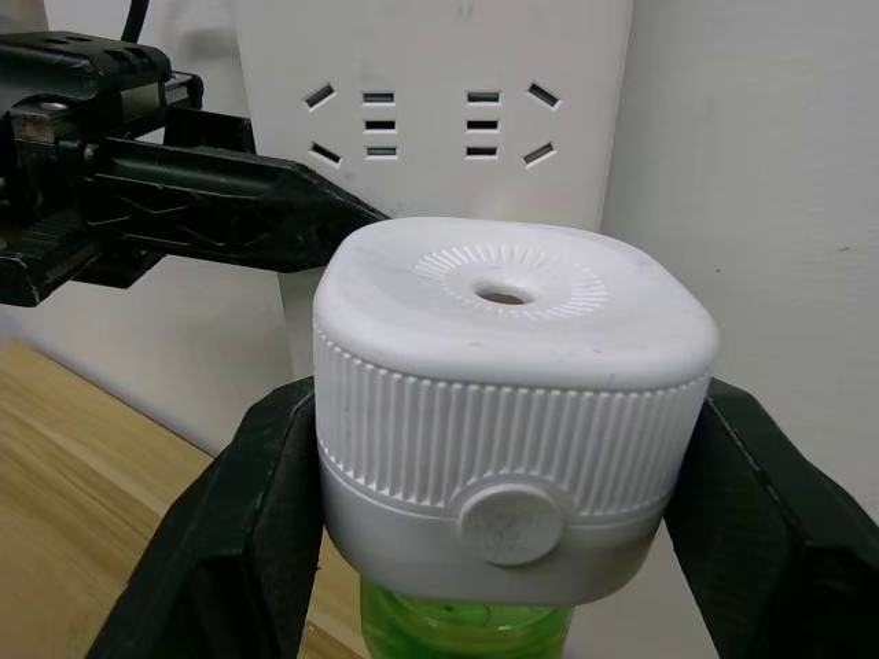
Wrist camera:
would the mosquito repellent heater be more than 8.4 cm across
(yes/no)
no
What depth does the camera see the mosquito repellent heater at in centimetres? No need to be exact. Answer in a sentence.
The image puts the mosquito repellent heater at a depth of 6 cm.
